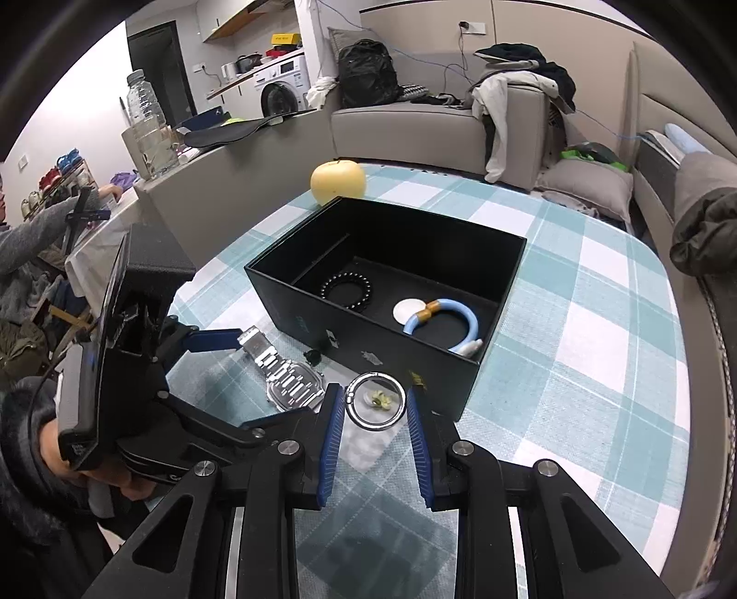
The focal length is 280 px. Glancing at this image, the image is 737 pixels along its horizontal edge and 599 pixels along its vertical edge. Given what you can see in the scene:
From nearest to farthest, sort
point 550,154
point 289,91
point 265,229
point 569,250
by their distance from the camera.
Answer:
point 569,250 → point 265,229 → point 550,154 → point 289,91

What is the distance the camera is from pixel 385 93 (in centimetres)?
120.7

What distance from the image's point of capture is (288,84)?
1451 millimetres

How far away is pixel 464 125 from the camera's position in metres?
0.993

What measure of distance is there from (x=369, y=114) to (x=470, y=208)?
1282mm

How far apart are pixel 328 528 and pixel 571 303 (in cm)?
27.3

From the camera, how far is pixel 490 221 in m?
0.328

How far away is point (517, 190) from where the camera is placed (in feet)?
3.670

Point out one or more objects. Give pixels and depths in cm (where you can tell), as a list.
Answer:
- black open box (460, 363): 12.5 cm
- blue bangle (444, 322)
- black bead bracelet (346, 291)
- steel watch (288, 379): 19.2 cm
- yellow apple (338, 180): 32.6 cm
- metal ring (376, 401)

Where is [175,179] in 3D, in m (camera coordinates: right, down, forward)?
(-0.297, -0.206, 0.302)

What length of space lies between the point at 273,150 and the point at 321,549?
0.530m

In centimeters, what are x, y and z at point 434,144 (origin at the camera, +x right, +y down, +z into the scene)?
(27.9, -84.3, 116.5)

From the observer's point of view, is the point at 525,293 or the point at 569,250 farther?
the point at 569,250

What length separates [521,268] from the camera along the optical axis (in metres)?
0.263

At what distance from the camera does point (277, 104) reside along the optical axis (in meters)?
1.640

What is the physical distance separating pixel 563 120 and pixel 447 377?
1.861 meters

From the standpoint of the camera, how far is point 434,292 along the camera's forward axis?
0.822 feet
